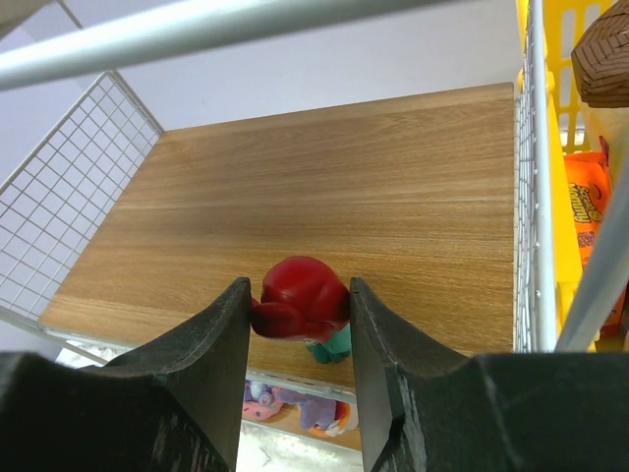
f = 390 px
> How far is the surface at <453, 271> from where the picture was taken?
6.8 in
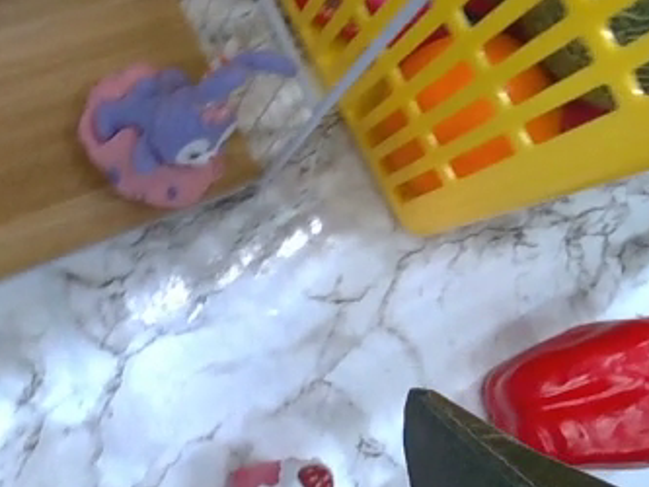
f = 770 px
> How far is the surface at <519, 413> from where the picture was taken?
13.4 in
